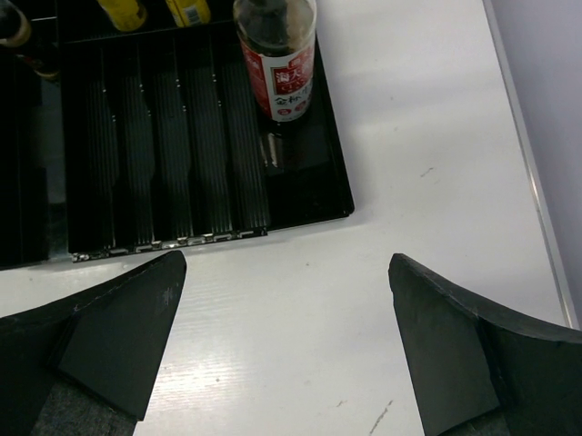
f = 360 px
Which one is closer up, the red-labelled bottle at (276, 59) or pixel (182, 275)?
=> pixel (182, 275)
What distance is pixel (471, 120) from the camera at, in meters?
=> 0.440 meters
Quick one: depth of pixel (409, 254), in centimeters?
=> 41.8 centimeters
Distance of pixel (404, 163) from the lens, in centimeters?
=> 43.2 centimeters
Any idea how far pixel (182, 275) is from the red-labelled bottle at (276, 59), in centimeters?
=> 20.7 centimeters
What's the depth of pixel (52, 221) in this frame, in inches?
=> 16.4 inches
